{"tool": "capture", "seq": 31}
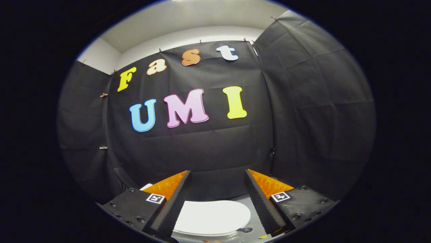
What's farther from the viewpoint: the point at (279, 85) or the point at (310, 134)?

The point at (279, 85).

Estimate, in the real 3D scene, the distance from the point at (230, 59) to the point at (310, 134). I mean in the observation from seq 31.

Around 99.6 centimetres.

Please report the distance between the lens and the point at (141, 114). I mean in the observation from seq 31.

Around 84.1 centimetres.

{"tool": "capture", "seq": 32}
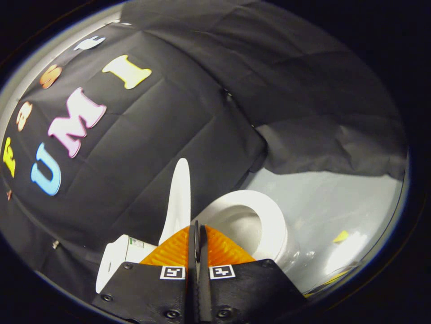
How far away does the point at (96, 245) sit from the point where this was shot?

Around 63.7 centimetres.

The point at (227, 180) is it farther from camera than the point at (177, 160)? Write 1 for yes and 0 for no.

1

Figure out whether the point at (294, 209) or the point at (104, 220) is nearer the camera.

The point at (294, 209).

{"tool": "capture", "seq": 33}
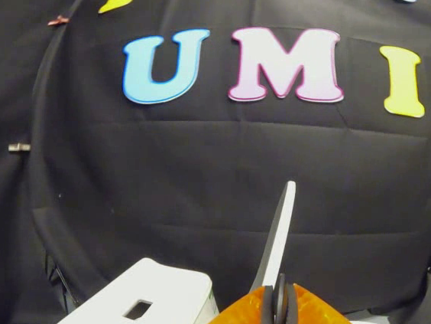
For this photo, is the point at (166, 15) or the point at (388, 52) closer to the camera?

The point at (388, 52).

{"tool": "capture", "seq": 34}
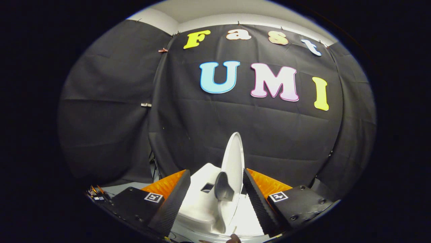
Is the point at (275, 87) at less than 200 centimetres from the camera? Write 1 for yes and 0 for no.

1

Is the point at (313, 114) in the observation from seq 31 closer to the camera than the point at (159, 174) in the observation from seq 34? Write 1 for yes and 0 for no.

1

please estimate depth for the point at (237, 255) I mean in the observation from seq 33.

Around 75.6 centimetres.

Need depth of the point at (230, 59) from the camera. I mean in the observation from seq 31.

Around 88.4 centimetres.

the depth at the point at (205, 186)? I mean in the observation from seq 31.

Around 81.4 centimetres.

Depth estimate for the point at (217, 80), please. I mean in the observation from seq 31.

Around 86.3 centimetres.

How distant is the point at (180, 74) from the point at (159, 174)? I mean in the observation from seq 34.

Around 132.6 centimetres.

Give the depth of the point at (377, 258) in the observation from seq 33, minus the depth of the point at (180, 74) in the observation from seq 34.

-22.9 centimetres.

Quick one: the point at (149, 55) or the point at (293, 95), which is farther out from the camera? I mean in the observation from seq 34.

The point at (149, 55).

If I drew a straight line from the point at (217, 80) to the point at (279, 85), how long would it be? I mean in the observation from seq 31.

Around 52.0 centimetres.

